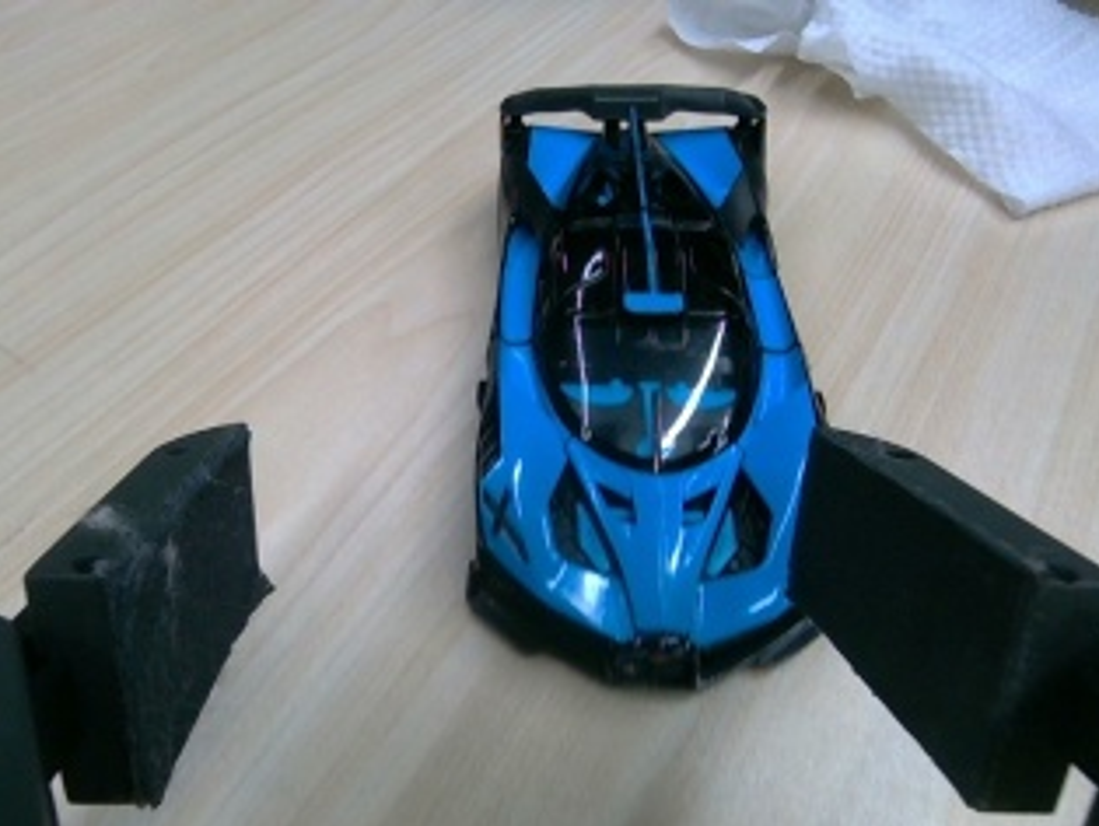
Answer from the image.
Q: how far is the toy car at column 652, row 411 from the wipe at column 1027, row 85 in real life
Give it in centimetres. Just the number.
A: 20.3
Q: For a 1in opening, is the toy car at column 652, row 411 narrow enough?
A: no
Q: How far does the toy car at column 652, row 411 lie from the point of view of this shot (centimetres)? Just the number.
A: 14.5
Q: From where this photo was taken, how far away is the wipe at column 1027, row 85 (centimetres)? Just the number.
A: 24.0
